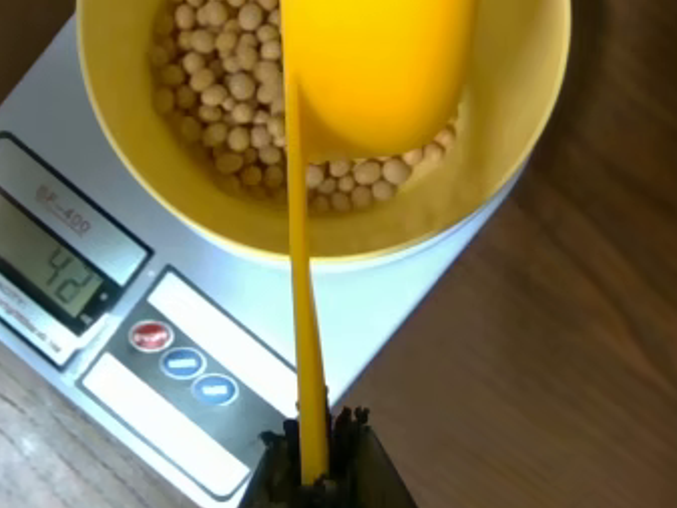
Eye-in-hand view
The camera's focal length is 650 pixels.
What's the distance from my viewpoint to the surface at (67, 33)? Answer: Roughly 214 millimetres.
Distance from the surface at (643, 314) to the surface at (591, 456)? Answer: approx 56 millimetres
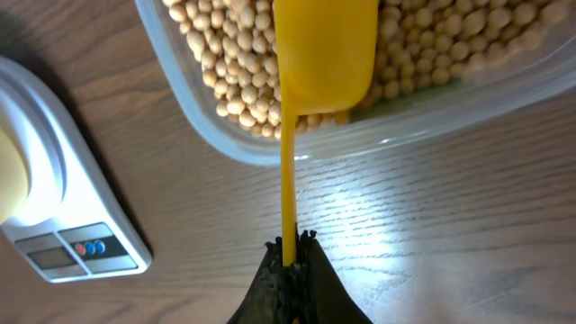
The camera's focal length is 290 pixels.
What's the distance from my viewpoint to the surface at (535, 214)? Answer: Roughly 169 millimetres.
Distance from the surface at (296, 297) to the surface at (423, 29)? Answer: approx 113 millimetres
